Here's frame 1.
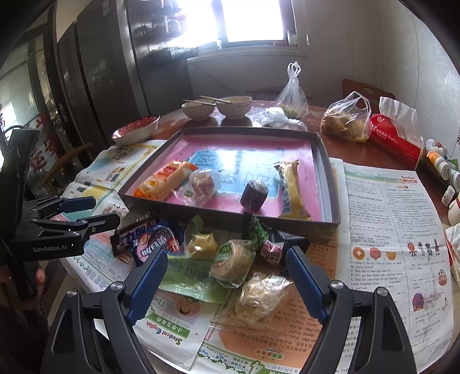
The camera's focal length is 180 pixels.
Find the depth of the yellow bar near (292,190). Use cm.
19.5 cm
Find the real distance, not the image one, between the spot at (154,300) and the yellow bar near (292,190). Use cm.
19.8 cm
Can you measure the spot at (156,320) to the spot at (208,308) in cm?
5.6 cm
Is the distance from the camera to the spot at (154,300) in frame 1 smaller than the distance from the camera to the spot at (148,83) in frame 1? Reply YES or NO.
YES
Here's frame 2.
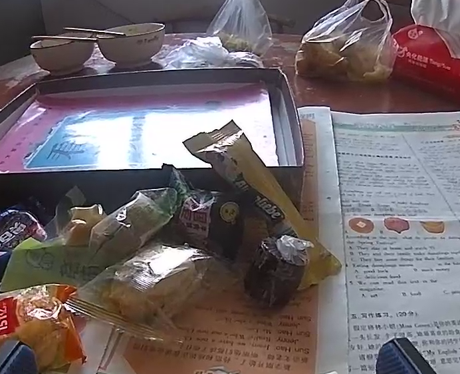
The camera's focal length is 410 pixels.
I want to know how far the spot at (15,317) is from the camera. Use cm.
17.6 cm
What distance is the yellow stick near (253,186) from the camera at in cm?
23.1 cm
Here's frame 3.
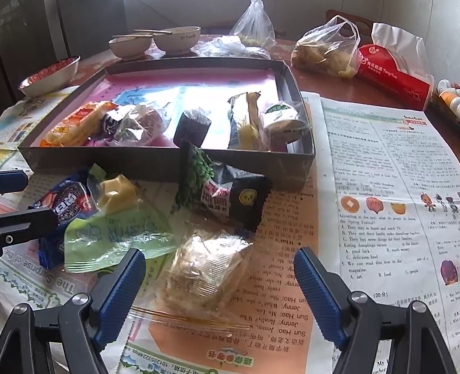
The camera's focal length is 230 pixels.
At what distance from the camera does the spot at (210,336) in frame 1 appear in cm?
12.7 cm
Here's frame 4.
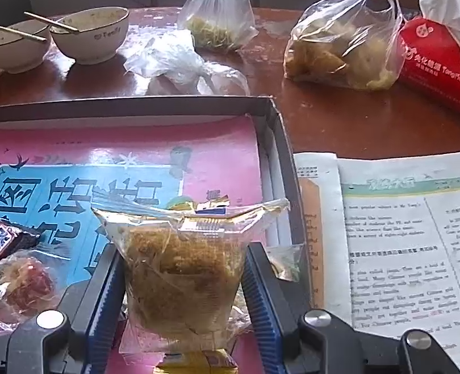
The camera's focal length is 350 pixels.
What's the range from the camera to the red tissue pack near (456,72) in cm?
32.5 cm
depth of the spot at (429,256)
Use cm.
21.7 cm
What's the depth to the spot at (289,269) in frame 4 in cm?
16.3 cm
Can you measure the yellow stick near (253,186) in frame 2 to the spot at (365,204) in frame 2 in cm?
11.1 cm
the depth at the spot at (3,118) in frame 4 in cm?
28.4 cm
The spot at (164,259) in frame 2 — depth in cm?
20.6 cm
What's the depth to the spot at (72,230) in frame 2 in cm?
23.2 cm
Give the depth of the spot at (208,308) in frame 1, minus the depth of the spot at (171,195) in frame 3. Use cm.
-3.3 cm
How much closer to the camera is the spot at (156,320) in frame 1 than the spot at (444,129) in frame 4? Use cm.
18.7 cm
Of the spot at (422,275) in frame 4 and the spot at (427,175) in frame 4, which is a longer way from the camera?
the spot at (427,175) in frame 4
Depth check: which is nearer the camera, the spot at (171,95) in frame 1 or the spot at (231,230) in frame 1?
the spot at (231,230) in frame 1
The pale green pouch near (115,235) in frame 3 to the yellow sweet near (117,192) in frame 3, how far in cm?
3.0 cm
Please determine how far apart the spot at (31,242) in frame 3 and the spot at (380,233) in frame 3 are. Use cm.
30.0 cm
